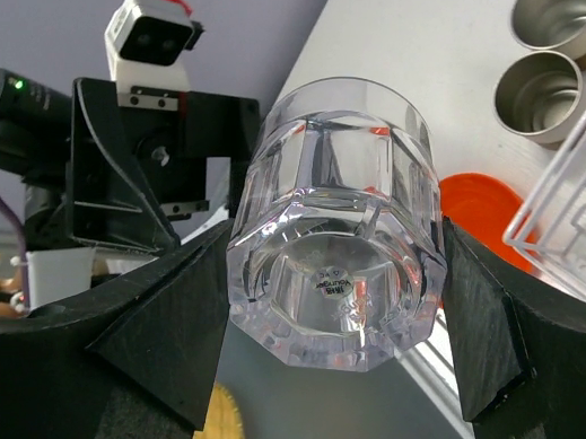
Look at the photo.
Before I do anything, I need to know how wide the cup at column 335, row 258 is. 6.2 cm
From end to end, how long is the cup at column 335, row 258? 10.1 cm
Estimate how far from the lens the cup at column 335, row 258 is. 12.5 cm
